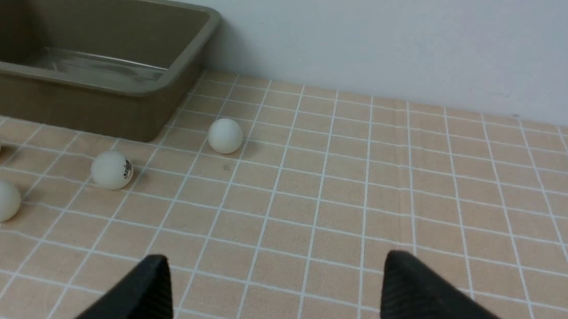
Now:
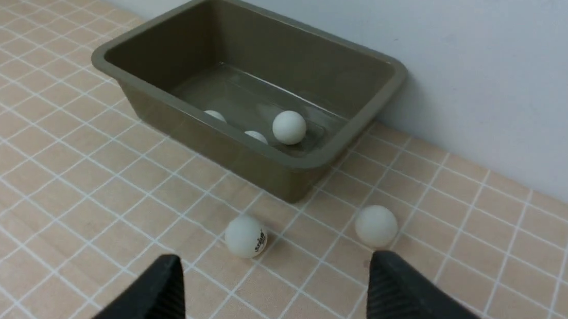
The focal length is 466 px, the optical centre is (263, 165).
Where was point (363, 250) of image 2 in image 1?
[220, 159]
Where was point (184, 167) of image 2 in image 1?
[33, 138]
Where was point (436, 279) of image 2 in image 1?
[282, 164]
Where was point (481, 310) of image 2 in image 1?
[321, 174]
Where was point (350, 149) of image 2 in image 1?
[189, 93]
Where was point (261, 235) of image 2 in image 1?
[126, 162]
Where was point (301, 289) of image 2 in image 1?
[175, 199]
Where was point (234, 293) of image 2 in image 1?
[114, 218]
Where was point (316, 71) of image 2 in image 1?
[140, 34]
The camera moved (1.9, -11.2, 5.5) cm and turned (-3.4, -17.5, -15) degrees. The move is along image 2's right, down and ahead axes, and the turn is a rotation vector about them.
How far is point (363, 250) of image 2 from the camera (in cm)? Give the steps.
Match in image 1: (220, 159)
Lens distortion: small
Without the rotation = (220, 159) rotated by (3.4, 17.5, 15) degrees = (369, 139)
Disparity in y = 139 - 250 = -111 px
Pixels from centre = 139 - 165 = -26 px
Depth = (focal length * move down - pixels from centre * move ahead) / disparity = (466 * (-11.2) - (-26) * 5.5) / (-111) = (-5219.2 - (-143)) / (-111) = -5076.2 / (-111) = 45.7 cm
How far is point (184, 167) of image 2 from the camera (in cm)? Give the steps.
Match in image 1: (33, 138)
Lens distortion: small
Without the rotation = (33, 138) rotated by (3.4, 17.5, 15) degrees = (205, 78)
Disparity in y = 78 - 167 = -89 px
Pixels from centre = 78 - 165 = -87 px
Depth = (focal length * move down - pixels from centre * move ahead) / disparity = (466 * (-11.2) - (-87) * 5.5) / (-89) = (-5219.2 - (-478.5)) / (-89) = -4740.7 / (-89) = 53.3 cm
